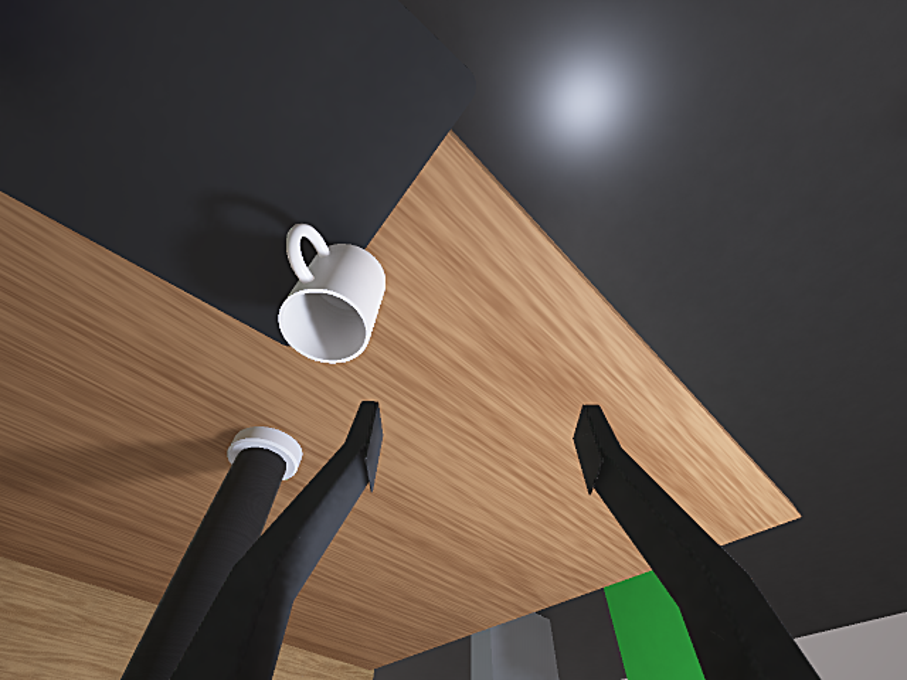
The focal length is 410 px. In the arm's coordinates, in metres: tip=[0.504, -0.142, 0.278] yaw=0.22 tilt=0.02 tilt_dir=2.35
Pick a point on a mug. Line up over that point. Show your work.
Mug: pixel (326, 315)
Spot straight below the gripper: (469, 204)
Gap right in the picture ~ -0.133 m
Gap up in the picture ~ -0.100 m
Picture right, in the arm's axes = (cos(yaw), sin(yaw)) = (cos(0.22), sin(0.22)) = (0.976, 0.218)
Picture up, in the arm's axes = (-sin(yaw), cos(yaw)) = (-0.218, 0.976)
Move = gap right * picture right + gap up * picture up = -0.133 * (0.976, 0.218) + (-0.100) * (-0.218, 0.976) = (-0.108, -0.127) m
Goal = tip + move = (0.504, -0.142) + (-0.108, -0.127) = (0.396, -0.269) m
Distance to move = sqrt((-0.108)**2 + (-0.127)**2) = 0.167 m
Lined up before moving (within 0.02 m)? 0.167 >= 0.02, so no
